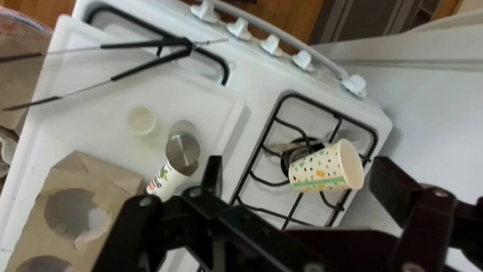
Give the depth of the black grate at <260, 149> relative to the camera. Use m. Around 0.526 meters.
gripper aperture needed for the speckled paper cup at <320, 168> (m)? About 0.074 meters across.
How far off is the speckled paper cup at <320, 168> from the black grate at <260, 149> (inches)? roughly 4.7 inches
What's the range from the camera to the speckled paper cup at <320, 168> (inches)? The depth is 18.2 inches.
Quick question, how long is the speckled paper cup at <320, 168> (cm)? It comes to about 12.8 centimeters.
